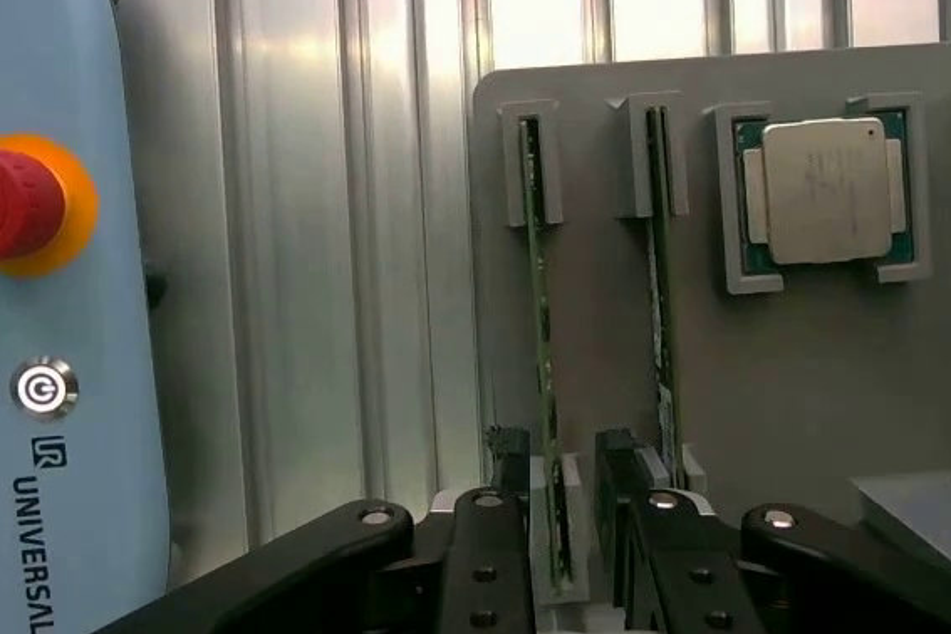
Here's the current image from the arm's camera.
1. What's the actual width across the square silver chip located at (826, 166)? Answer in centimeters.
3.9 cm
